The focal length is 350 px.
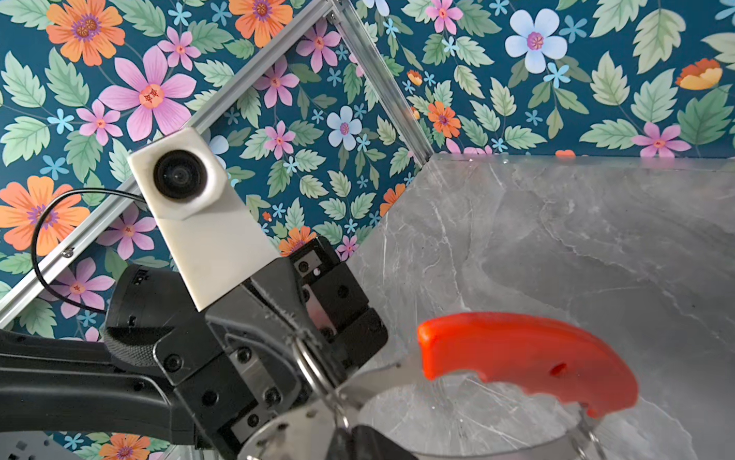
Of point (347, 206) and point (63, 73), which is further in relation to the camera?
point (347, 206)

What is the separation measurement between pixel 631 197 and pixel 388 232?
0.405 metres

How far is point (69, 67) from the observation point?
1.749 ft

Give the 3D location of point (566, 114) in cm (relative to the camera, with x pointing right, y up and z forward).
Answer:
(30.6, 16.7, 56.4)

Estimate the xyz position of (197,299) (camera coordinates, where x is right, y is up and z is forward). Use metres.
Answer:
(-0.081, -0.031, 0.161)

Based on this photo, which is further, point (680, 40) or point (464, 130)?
point (464, 130)

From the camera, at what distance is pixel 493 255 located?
0.540 m

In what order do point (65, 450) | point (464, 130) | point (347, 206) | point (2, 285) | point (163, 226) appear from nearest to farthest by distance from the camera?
point (163, 226) < point (65, 450) < point (2, 285) < point (464, 130) < point (347, 206)

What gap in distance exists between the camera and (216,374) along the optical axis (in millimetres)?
157

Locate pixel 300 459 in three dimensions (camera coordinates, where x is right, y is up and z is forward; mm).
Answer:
(-21, -69, 107)

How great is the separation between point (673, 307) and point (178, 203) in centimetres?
45.1

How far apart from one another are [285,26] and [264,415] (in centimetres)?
71.0

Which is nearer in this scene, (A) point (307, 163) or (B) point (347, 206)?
(A) point (307, 163)

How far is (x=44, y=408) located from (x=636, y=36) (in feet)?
2.171

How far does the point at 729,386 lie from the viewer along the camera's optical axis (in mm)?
300

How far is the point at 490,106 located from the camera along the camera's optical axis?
0.658 meters

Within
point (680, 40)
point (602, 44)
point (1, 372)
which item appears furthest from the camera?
point (602, 44)

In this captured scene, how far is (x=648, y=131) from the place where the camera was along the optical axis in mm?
495

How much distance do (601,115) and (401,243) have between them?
36.4 cm

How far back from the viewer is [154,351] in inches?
5.89

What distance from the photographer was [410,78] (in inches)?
29.80

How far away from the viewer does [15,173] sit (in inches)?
20.33

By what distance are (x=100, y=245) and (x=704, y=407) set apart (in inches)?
31.96
